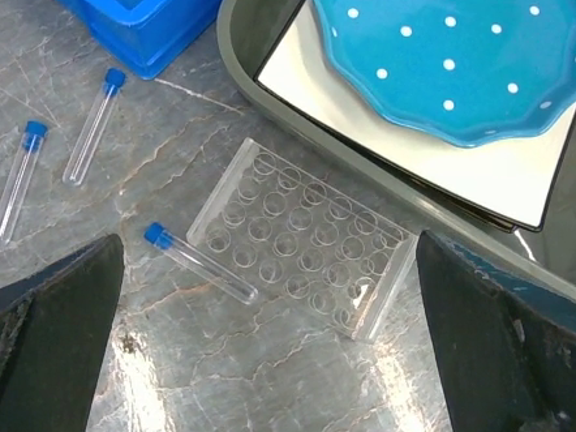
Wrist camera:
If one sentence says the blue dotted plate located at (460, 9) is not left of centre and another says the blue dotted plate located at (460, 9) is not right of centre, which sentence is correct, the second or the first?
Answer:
the first
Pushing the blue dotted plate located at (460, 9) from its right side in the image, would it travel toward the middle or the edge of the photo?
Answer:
the middle
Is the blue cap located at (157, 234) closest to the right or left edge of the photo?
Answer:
left
